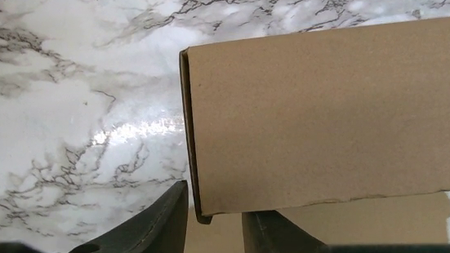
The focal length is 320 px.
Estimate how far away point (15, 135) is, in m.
0.215
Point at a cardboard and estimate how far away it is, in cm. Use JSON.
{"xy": [336, 115], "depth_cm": 10.4}
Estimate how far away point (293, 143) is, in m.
0.103
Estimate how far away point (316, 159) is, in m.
0.102
